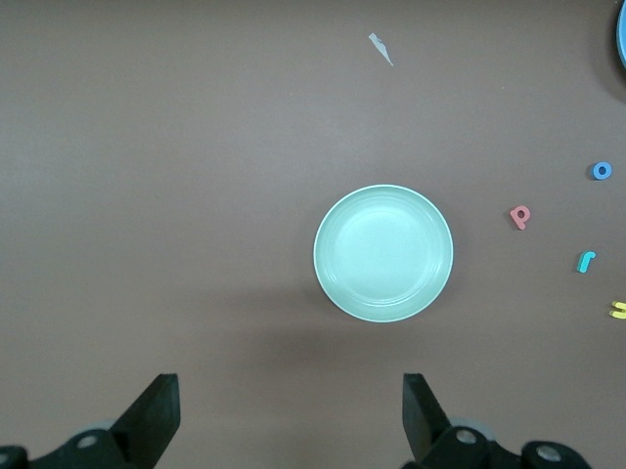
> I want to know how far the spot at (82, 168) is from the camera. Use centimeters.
57
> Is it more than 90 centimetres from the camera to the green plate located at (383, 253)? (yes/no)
No
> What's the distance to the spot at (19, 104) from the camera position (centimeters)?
56
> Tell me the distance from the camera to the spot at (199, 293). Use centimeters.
58
